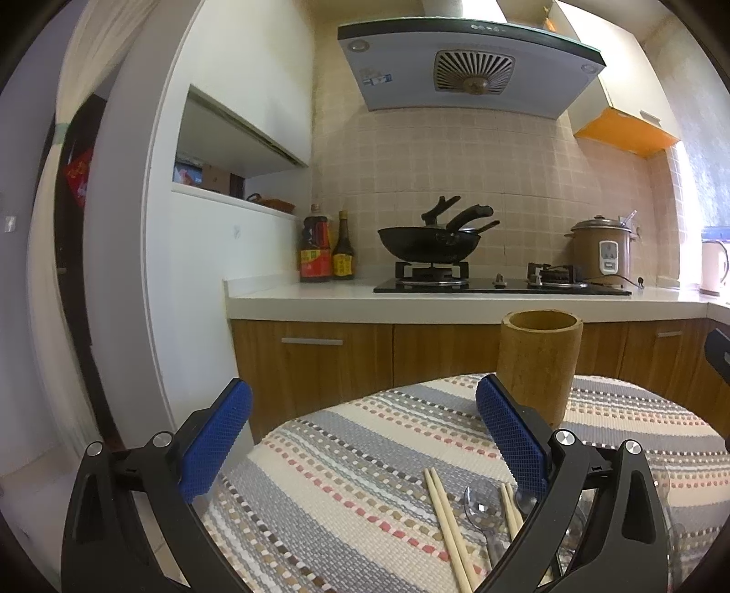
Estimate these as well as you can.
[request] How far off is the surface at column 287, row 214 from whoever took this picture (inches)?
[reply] The depth is 37.5 inches.
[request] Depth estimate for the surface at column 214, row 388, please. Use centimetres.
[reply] Estimated at 56.9 centimetres.
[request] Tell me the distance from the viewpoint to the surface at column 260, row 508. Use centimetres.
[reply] About 17.5 centimetres.
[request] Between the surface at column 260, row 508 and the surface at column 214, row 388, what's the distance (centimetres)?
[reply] approx 47.7 centimetres
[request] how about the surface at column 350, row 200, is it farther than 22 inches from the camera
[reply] yes
